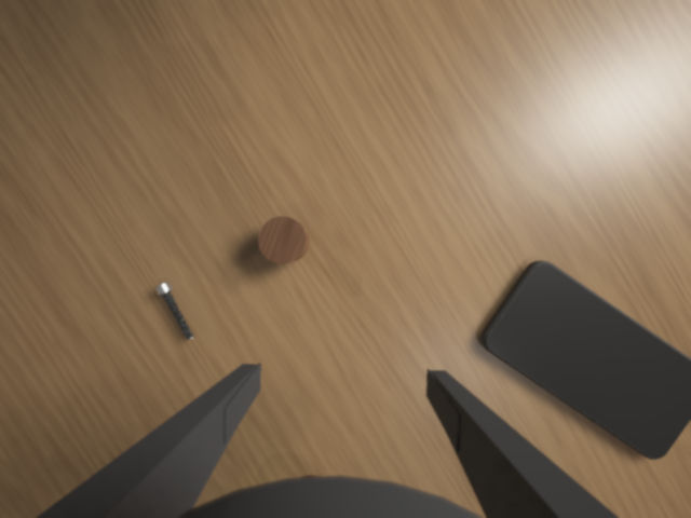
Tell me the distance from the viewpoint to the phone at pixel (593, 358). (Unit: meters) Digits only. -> 0.206
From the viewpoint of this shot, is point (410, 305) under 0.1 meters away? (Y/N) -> N
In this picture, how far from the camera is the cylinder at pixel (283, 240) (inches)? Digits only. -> 7.4
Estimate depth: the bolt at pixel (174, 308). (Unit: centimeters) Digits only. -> 20.4
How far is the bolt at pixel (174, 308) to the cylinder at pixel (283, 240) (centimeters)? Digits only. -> 8.5
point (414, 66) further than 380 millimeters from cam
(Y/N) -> N
